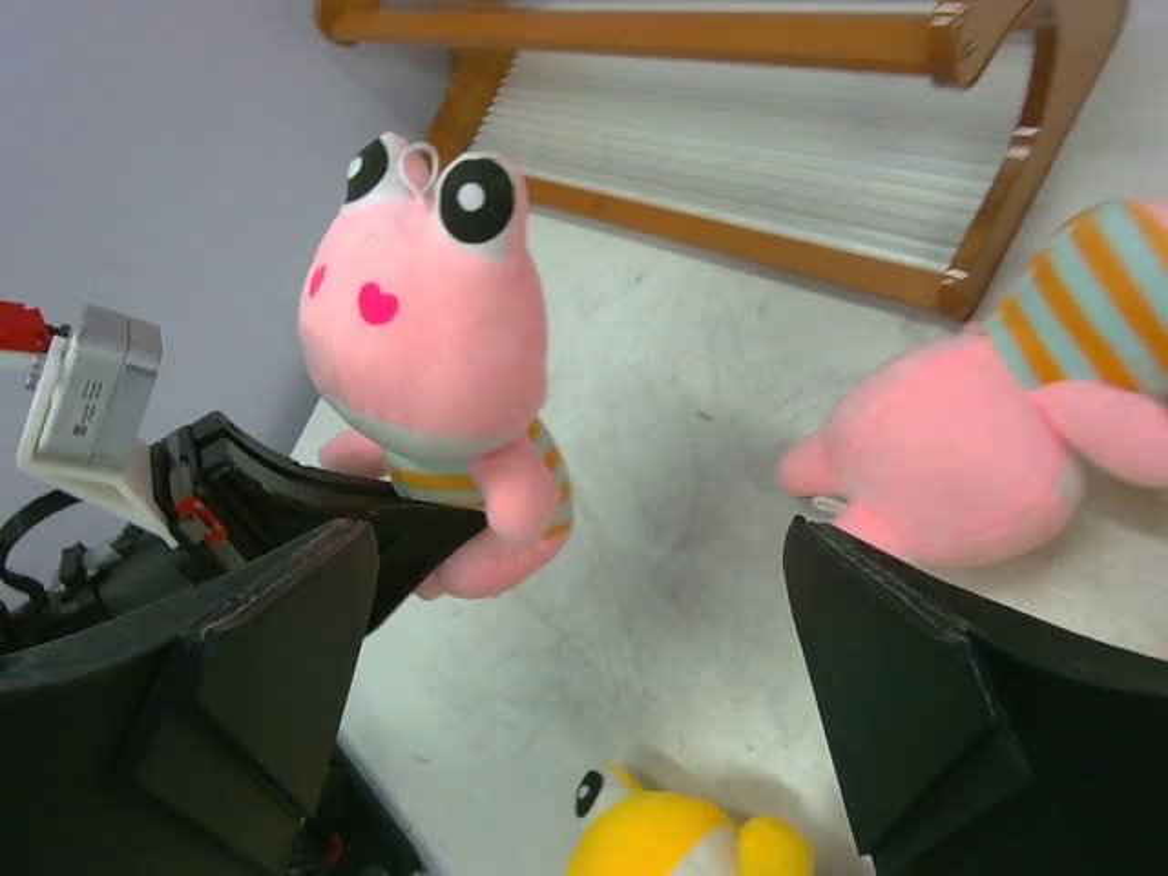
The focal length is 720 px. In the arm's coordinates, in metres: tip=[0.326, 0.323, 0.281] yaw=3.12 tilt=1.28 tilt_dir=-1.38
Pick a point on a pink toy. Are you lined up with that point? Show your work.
Pink toy: pixel (424, 320)
Where the gripper would land, going straight down: (884, 627)
Error right in the picture ≈ -0.080 m
Error up in the picture ≈ 0.086 m
Picture right, in the arm's axes = (cos(yaw), sin(yaw)) = (cos(3.12), sin(3.12)) = (-1.000, 0.022)
Picture up, in the arm's axes = (-sin(yaw), cos(yaw)) = (-0.022, -1.000)
Move = error right · picture right + error up · picture up = -0.080 · (-1.000, 0.022) + 0.086 · (-0.022, -1.000) = (0.078, -0.088) m
New position = tip + move = (0.326, 0.323) + (0.078, -0.088) = (0.404, 0.235) m
Distance to move = √(0.078² + (-0.088)²) = 0.118 m
Lined up (within 0.02 m)? 0.118 ≥ 0.02, so no
